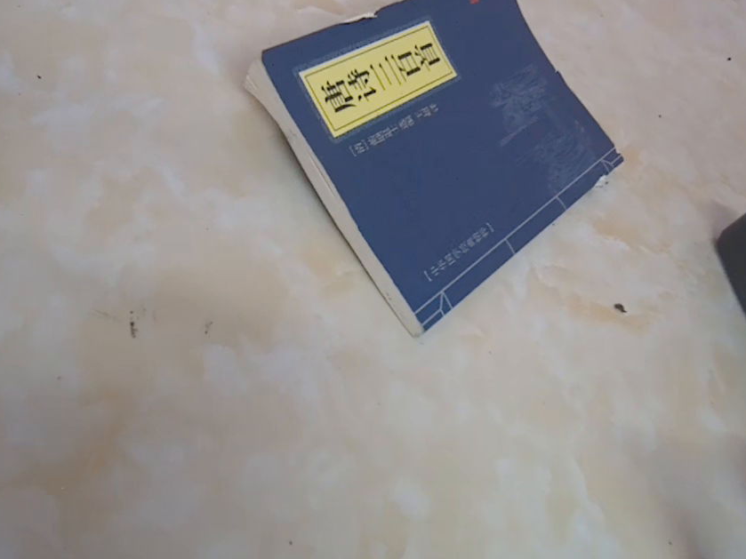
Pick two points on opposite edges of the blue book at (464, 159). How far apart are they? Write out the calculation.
True size: about 12.7 cm
Edge pixels: (370, 15), (521, 247)
Size in pixels = sqrt((521 - 370)^2 + (247 - 15)^2) = 277 px
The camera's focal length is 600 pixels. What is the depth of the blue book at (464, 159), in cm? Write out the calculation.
Depth = focal length * true size / size in pixels = 600 * 12.7 / 277 = 27.5 cm
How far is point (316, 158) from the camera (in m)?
0.250
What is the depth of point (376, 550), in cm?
21.2
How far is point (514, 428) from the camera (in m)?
0.254
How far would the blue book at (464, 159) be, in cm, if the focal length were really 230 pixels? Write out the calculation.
Depth = focal length * true size / size in pixels = 230 * 12.7 / 277 = 10.5 cm
